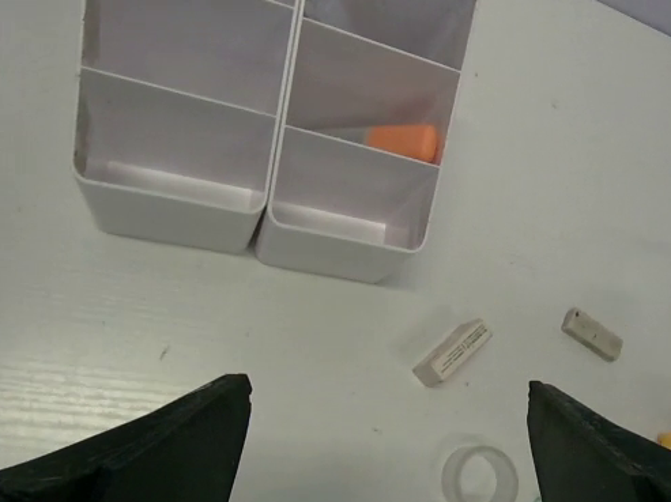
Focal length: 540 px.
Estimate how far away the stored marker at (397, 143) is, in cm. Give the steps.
Actual size: about 4.7 cm
Opposite edges: (366, 143), (440, 143)
Size in pixels = 440 - 366 = 74 px
Depth = focal length * actual size / size in pixels = 540 * 4.7 / 74 = 34.3 cm
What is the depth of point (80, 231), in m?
0.32
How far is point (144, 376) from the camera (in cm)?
31.2
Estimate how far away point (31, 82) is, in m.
0.32
